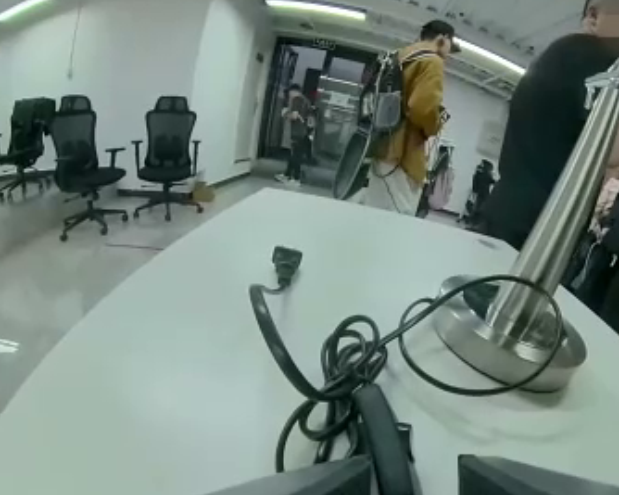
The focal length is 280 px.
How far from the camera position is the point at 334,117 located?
5266mm

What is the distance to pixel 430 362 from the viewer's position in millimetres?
176

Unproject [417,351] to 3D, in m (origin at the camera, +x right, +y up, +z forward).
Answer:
(0.079, -0.076, 0.188)

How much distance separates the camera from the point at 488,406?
13.3cm

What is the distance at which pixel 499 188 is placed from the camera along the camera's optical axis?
772 mm

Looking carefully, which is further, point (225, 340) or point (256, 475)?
point (225, 340)

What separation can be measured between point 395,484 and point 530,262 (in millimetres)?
191

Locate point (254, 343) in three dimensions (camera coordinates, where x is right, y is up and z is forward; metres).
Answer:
(-0.039, -0.063, 0.189)

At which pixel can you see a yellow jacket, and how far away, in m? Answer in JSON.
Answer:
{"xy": [419, 93], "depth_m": 1.370}

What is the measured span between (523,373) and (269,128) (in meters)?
6.112

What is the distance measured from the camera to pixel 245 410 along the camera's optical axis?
137 millimetres

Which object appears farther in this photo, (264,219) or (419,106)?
(419,106)

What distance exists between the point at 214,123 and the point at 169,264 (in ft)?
14.026

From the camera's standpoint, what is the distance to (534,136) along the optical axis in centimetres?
62.8

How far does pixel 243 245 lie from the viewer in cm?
35.1

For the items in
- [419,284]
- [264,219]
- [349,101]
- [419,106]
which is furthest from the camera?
[349,101]

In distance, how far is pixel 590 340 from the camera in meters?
0.215

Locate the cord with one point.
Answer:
(315, 393)

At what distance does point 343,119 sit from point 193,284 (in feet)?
18.237
